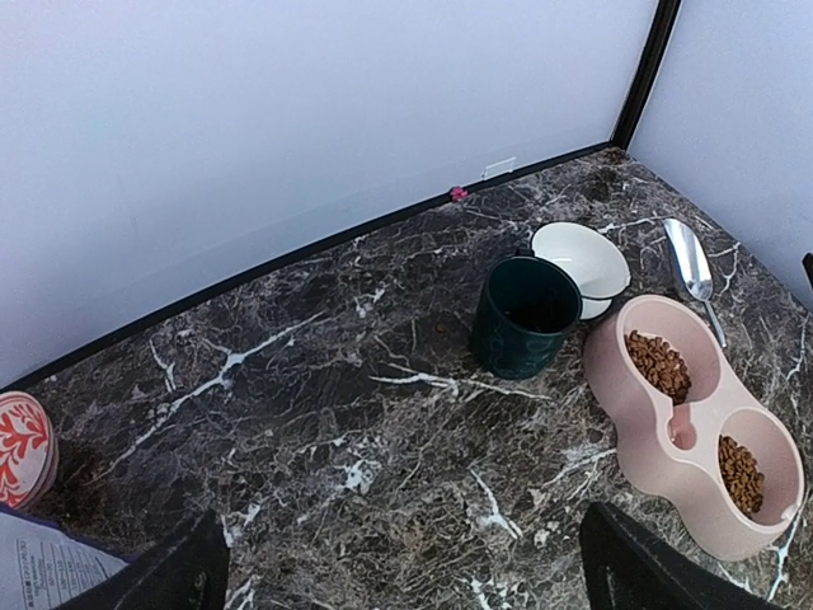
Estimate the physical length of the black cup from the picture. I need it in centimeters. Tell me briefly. Around 11.2 cm long.
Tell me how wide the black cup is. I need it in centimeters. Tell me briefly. 8.0 cm wide.
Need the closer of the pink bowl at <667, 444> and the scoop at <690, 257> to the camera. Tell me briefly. I'd say the pink bowl.
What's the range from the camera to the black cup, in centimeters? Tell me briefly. Its depth is about 40.9 cm.
